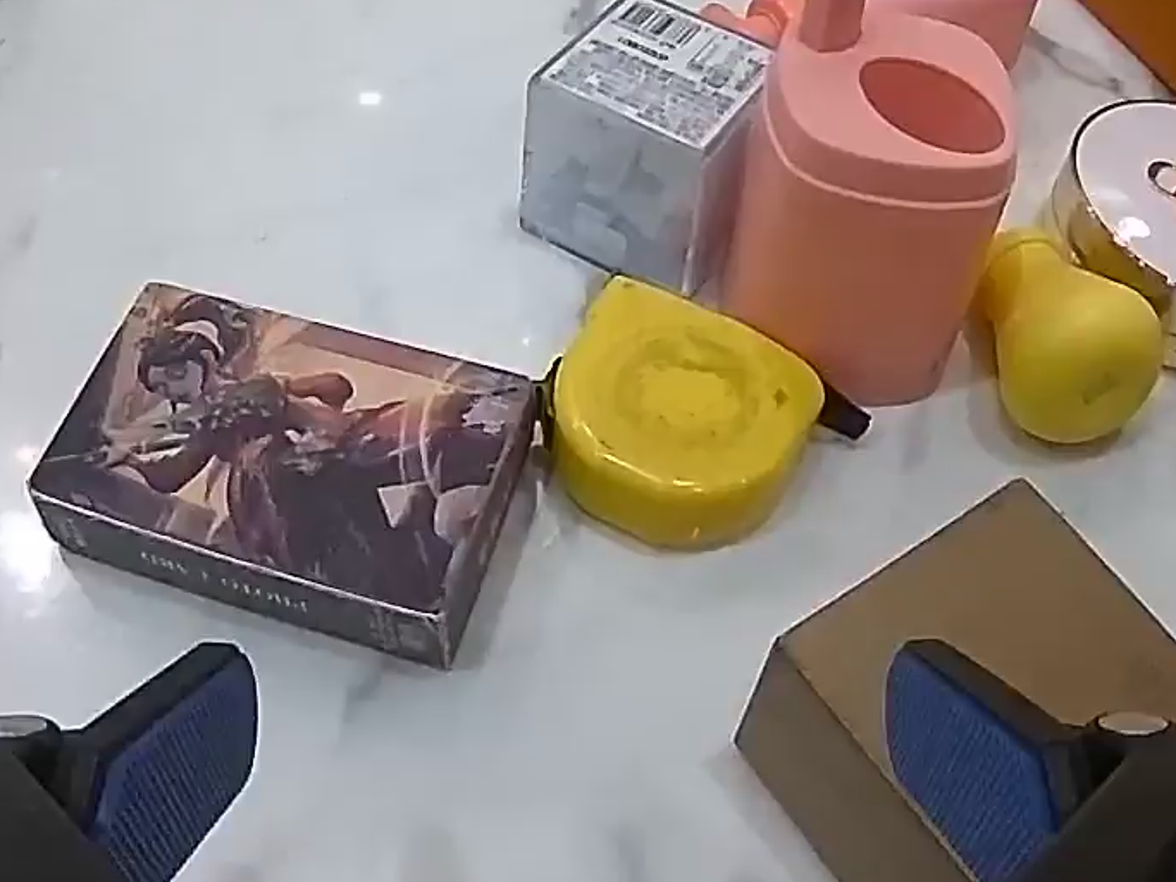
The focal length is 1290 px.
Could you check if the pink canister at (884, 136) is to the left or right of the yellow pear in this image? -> left
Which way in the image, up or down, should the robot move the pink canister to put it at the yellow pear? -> down
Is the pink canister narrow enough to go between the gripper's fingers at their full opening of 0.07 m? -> yes
